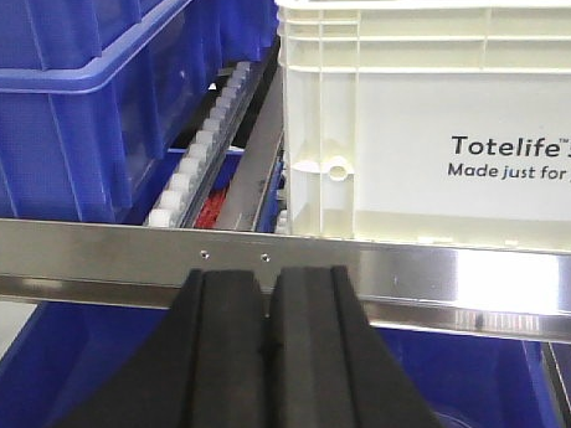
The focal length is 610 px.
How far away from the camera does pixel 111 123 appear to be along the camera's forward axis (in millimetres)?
546

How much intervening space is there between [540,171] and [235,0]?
59.9 cm

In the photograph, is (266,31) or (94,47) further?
(266,31)

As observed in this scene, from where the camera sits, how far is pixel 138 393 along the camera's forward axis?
81 millimetres

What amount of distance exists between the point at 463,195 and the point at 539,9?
147 millimetres

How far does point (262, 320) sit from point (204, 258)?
0.410 metres

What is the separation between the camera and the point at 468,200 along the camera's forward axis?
18.65 inches

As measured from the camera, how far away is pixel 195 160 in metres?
0.672

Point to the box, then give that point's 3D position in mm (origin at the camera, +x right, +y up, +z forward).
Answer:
(479,122), at (137, 65, 437)

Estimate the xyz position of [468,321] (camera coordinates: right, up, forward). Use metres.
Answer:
(0.134, -0.078, 0.466)

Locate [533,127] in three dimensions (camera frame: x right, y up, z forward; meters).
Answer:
(0.174, 0.062, 0.436)

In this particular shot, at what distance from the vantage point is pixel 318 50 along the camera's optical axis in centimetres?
41.7

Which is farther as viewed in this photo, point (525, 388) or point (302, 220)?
point (525, 388)

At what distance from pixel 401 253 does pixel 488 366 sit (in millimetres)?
618

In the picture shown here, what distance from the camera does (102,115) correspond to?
20.70 inches

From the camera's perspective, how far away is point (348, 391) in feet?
0.276

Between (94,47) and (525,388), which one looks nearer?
(94,47)

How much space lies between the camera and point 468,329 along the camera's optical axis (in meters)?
0.467
